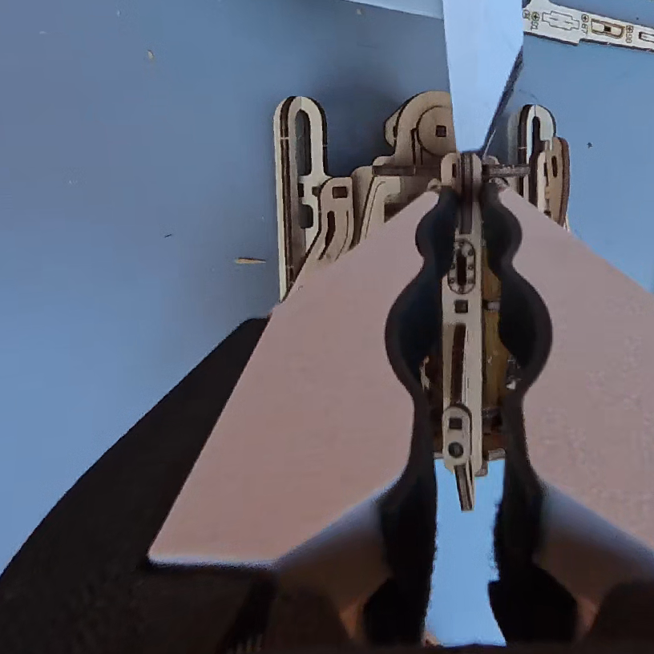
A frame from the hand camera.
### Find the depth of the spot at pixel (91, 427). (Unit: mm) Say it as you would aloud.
two hundred twenty-five millimetres

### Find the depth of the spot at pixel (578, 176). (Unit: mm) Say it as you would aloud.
two hundred thirty-seven millimetres

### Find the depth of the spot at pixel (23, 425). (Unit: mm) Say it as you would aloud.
two hundred twenty-two millimetres

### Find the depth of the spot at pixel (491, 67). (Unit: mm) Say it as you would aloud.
one hundred twenty-four millimetres

